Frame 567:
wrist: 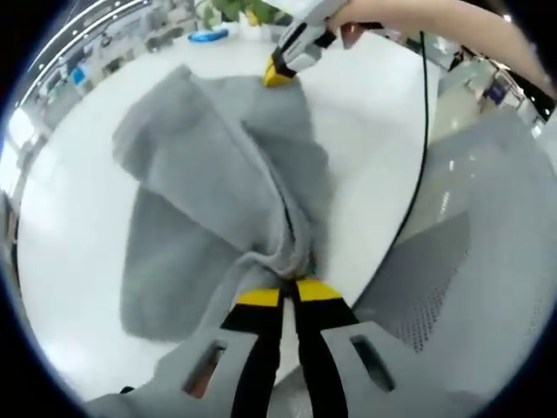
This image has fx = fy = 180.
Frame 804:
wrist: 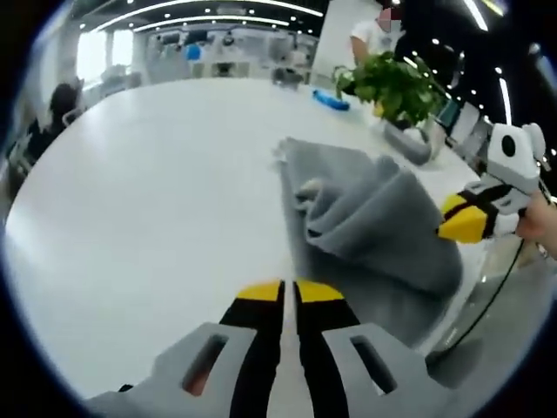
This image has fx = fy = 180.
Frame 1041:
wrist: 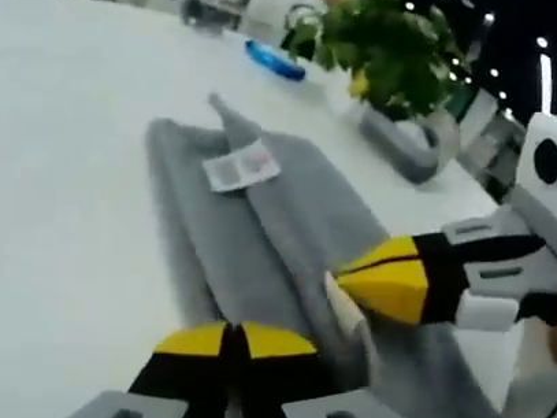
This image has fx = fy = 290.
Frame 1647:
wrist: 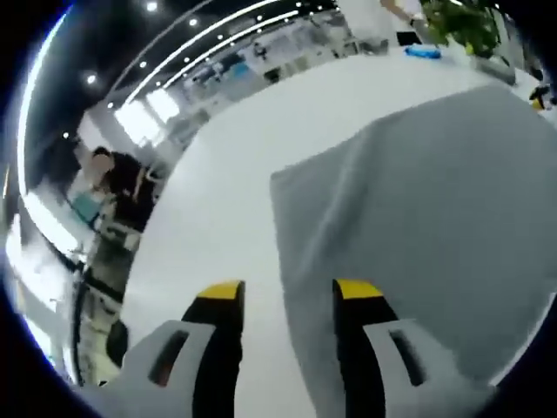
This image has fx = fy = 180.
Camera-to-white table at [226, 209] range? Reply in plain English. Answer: Approximately 295 mm.
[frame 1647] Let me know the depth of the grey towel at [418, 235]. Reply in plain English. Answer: 140 mm from the camera.
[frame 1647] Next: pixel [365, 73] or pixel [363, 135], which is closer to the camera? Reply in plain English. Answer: The nearer one is pixel [363, 135].
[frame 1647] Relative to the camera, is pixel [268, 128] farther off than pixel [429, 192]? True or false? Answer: True
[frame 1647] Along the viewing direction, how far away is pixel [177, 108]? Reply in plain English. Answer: Around 4230 mm.
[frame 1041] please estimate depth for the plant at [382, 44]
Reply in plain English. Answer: 446 mm from the camera.
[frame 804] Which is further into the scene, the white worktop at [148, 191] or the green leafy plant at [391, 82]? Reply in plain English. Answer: It's the green leafy plant.
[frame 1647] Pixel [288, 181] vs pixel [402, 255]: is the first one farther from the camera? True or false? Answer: True
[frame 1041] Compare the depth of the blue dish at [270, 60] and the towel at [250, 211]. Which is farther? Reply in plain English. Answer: Looks like the blue dish.
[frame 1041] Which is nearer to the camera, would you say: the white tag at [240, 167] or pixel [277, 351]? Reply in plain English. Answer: Pretty sure it's pixel [277, 351].
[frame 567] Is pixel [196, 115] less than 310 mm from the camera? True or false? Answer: True
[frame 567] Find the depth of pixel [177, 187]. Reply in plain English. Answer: I'd estimate 152 mm.
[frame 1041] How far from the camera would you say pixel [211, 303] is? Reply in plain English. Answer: Roughly 140 mm.
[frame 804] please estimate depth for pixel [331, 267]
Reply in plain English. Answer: Approximately 184 mm.
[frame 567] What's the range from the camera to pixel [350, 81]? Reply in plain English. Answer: Approximately 301 mm.
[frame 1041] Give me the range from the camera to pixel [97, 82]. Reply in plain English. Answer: 242 mm, roughly.
